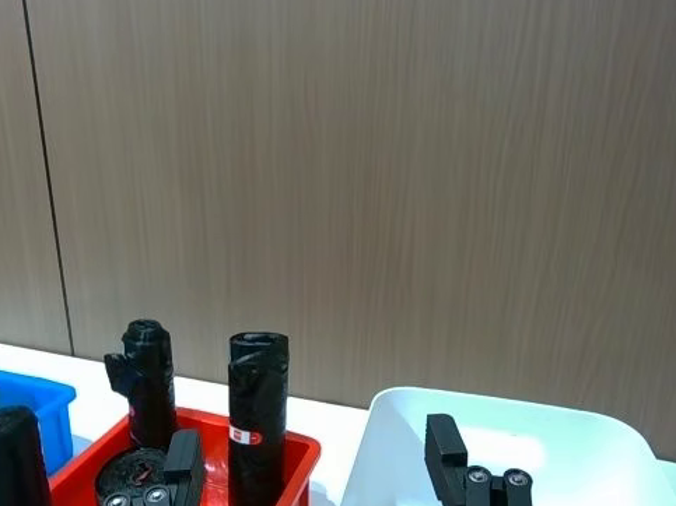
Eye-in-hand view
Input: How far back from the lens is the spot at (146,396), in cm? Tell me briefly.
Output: The z-distance from the camera to the spot at (146,396) is 43.6 cm.
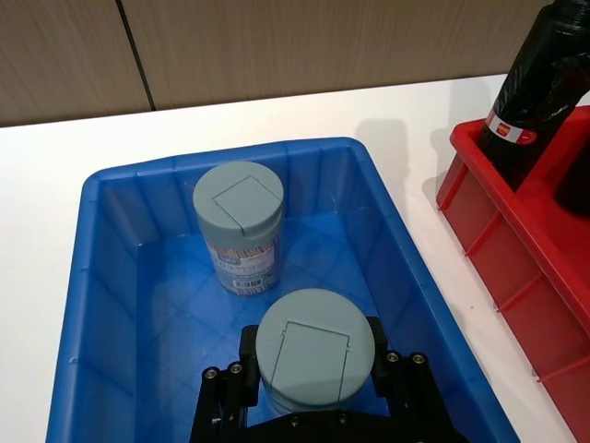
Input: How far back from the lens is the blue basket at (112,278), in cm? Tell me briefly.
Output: The z-distance from the camera to the blue basket at (112,278) is 19.9 cm.
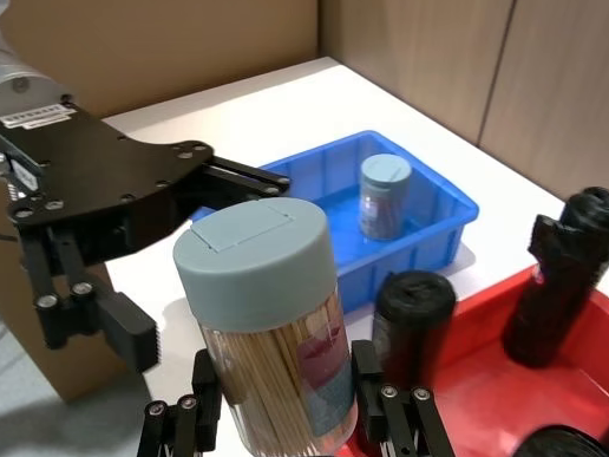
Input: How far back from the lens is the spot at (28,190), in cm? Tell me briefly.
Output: The z-distance from the camera to the spot at (28,190) is 19.6 cm.
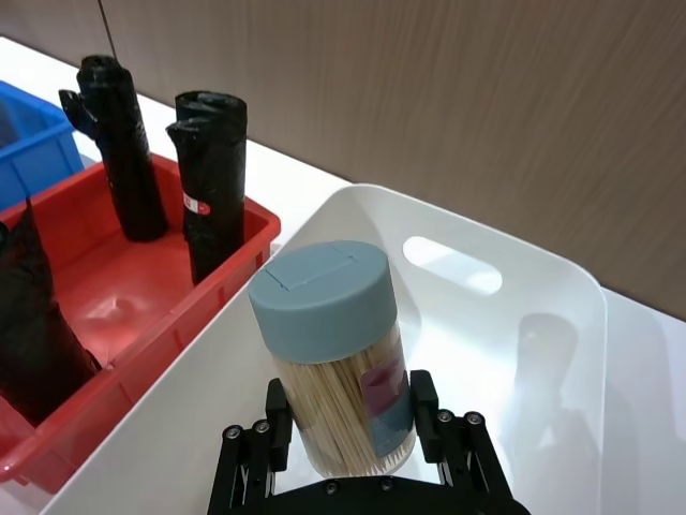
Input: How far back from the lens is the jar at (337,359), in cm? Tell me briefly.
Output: The z-distance from the camera to the jar at (337,359) is 12.3 cm.
